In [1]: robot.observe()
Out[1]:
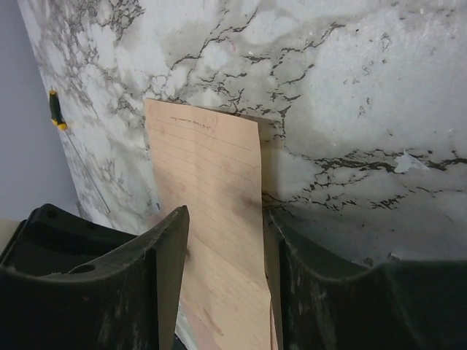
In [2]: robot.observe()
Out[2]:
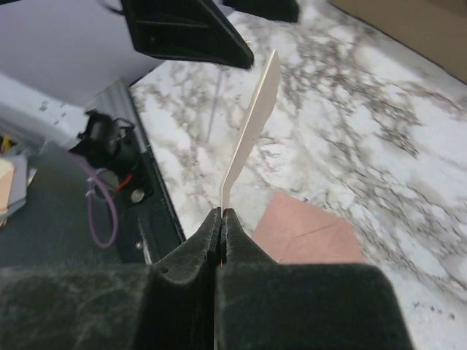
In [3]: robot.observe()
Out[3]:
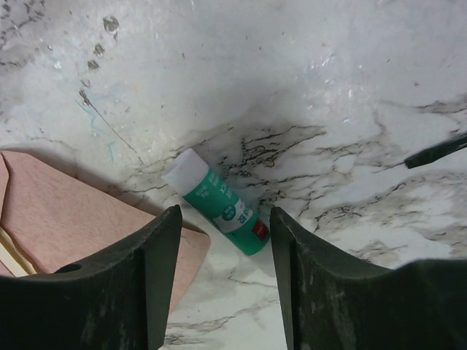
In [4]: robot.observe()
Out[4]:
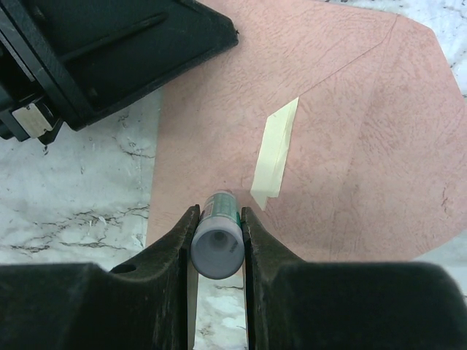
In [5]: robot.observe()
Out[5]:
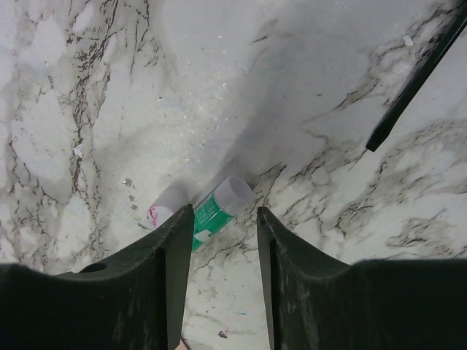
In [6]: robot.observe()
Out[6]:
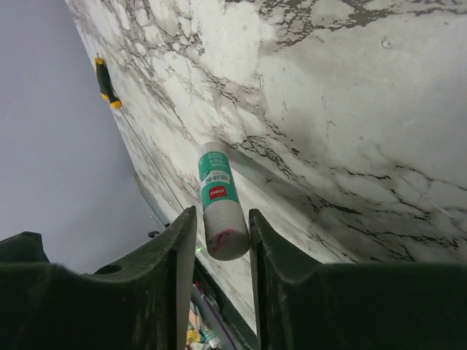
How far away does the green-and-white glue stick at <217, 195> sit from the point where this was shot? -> 146 mm
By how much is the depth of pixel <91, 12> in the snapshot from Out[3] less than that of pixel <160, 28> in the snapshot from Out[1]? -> 70 mm
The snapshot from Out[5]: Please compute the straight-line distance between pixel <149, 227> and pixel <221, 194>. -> 74 mm
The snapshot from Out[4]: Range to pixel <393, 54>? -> 143 mm
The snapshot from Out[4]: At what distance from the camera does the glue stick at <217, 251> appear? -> 102 mm
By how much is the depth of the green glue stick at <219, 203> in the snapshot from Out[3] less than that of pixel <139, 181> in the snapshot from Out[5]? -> 53 mm
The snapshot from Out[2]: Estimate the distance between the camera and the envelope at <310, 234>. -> 426 mm
